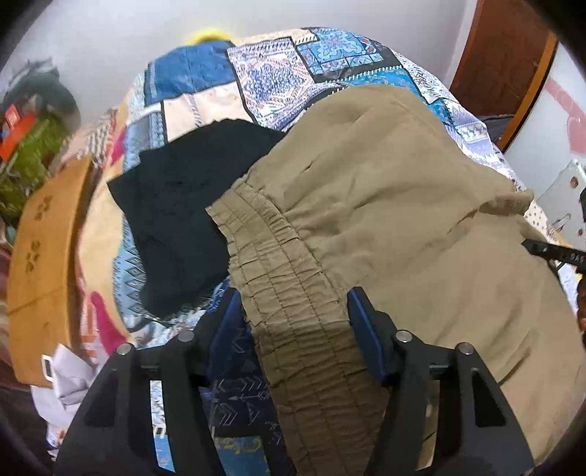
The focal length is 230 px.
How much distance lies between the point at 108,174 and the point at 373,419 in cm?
46.1

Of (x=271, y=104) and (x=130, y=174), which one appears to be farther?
(x=271, y=104)

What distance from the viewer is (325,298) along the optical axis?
118 mm

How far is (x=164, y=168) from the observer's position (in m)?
0.28

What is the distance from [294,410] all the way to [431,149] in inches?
7.92

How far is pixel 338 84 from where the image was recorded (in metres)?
0.32

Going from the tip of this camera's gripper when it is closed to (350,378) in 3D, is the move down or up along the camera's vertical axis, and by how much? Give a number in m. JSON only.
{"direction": "down", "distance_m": 0.032}

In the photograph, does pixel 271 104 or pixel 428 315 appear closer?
pixel 428 315

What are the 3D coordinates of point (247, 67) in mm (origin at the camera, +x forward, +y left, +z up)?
(386, 101, 372)

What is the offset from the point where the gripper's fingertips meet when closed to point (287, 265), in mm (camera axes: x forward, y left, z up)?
(7, 4, 17)

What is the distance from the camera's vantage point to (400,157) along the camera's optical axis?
146 mm

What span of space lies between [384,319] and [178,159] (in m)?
0.33

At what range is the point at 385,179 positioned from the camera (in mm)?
141

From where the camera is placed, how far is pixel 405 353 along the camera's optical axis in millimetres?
62

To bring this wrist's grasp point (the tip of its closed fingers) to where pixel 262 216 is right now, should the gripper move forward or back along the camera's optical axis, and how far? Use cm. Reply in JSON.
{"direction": "forward", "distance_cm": 4.5}

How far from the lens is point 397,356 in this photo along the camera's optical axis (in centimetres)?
6.5

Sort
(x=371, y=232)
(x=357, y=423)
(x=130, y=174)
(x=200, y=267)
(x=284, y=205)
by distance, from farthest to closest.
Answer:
(x=130, y=174), (x=200, y=267), (x=284, y=205), (x=371, y=232), (x=357, y=423)

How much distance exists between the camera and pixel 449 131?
27.9 centimetres

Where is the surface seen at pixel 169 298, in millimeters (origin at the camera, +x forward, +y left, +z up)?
(194, 124, -62)

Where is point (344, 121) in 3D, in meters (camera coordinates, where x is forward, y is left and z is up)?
(0.191, -0.048, 0.110)

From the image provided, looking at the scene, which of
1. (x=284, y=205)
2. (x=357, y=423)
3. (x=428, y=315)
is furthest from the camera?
(x=284, y=205)

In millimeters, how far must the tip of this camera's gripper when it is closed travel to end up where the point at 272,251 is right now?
34

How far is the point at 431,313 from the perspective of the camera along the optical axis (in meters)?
0.10

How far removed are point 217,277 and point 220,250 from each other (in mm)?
29

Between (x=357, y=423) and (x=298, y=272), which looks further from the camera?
(x=298, y=272)

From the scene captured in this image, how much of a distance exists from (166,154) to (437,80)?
1.971ft

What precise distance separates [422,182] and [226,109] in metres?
0.38
